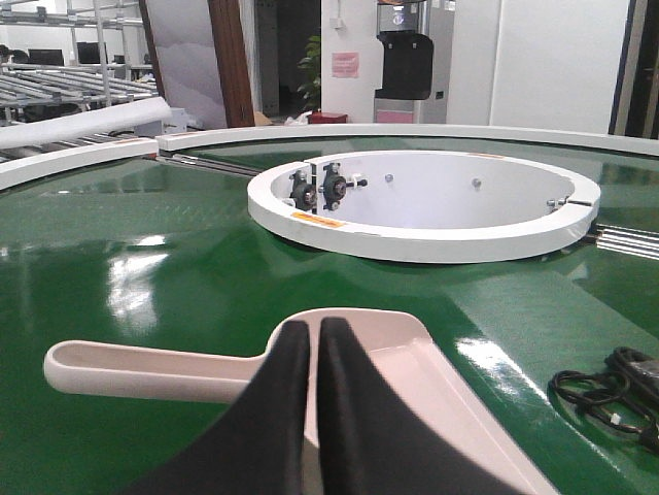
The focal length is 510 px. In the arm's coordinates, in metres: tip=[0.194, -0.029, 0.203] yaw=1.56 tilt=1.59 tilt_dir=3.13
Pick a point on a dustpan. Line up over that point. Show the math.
Dustpan: pixel (415, 381)
Where the gripper would land: below the picture
Offset right in the picture ≈ 0.078 m
Offset up in the picture ≈ 0.230 m
Picture right, in the arm's axes = (cos(yaw), sin(yaw)) = (cos(1.56), sin(1.56)) = (0.011, 1.000)
Picture up, in the arm's axes = (-sin(yaw), cos(yaw)) = (-1.000, 0.011)
Move = offset right * picture right + offset up * picture up = 0.078 * (0.011, 1.000) + 0.230 * (-1.000, 0.011) = (-0.229, 0.081) m
New position = tip + move = (0.194, -0.029) + (-0.229, 0.081) = (-0.035, 0.052) m
Length of the move = sqrt((-0.229)^2 + 0.081^2) = 0.243 m
Lined up before the move (within 0.02 m)? 0.243 >= 0.02, so no
